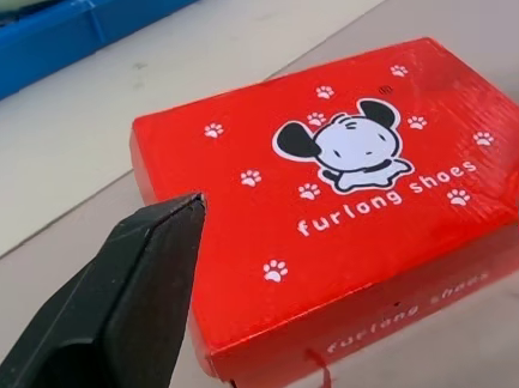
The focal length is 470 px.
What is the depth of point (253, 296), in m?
0.191
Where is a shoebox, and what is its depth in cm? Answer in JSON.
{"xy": [362, 180], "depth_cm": 23.3}
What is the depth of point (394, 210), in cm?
22.0
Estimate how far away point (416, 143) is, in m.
0.251
